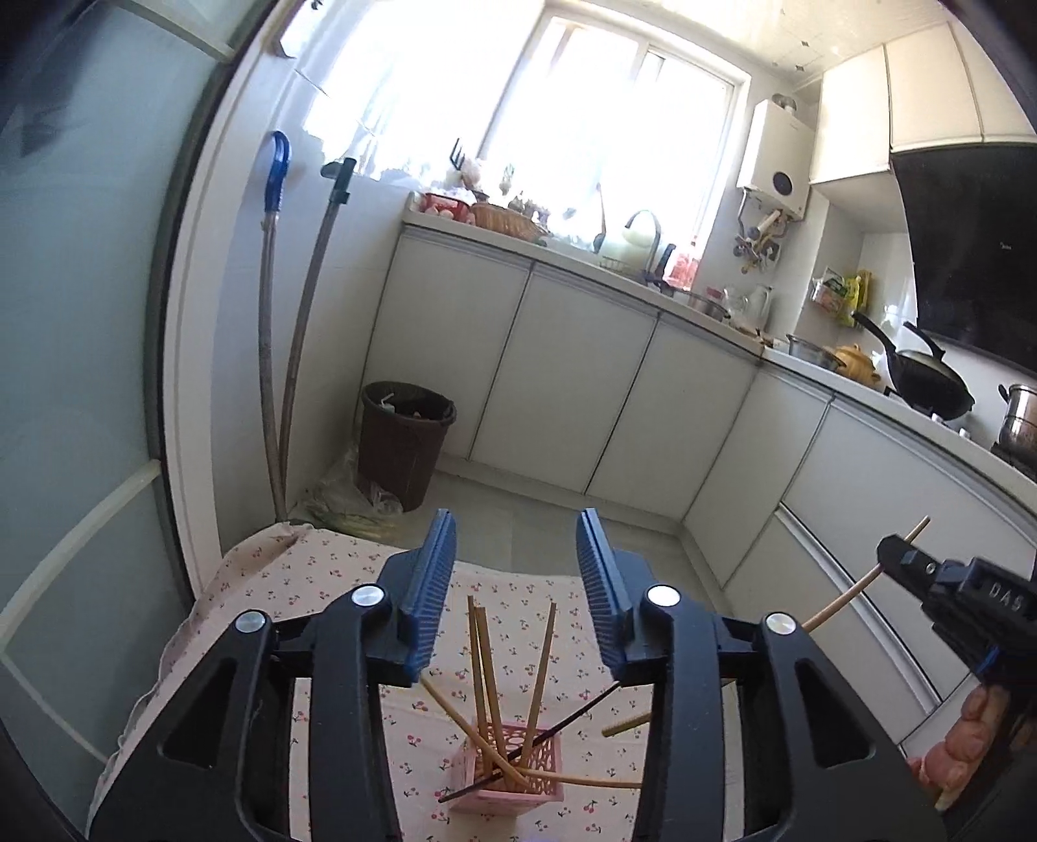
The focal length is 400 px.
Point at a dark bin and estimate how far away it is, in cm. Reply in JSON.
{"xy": [401, 440], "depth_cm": 94.0}
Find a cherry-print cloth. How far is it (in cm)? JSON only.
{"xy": [286, 571], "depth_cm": 43.1}
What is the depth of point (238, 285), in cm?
43.1
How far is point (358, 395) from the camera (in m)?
1.178
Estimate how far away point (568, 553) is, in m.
1.129
